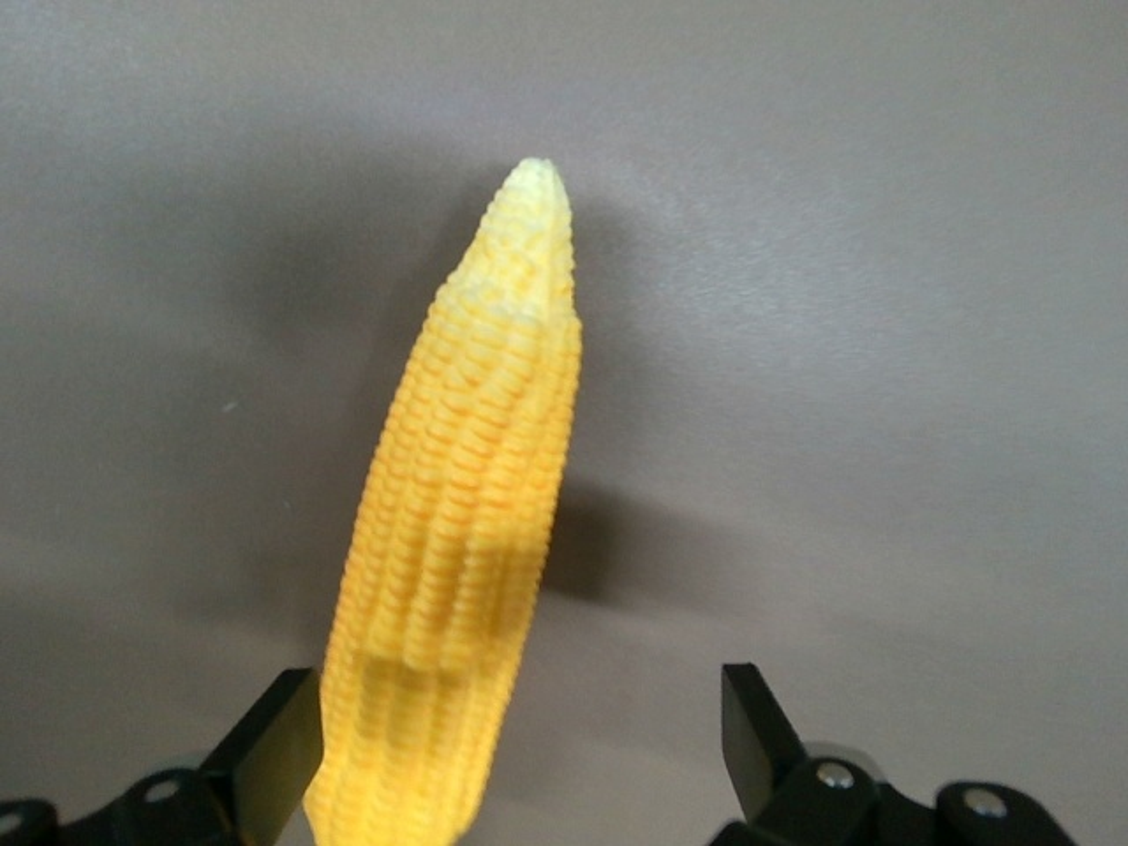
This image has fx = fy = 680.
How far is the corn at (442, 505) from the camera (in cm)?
15.8
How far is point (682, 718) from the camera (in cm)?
20.8
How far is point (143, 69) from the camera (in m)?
0.163
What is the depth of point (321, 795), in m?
0.161
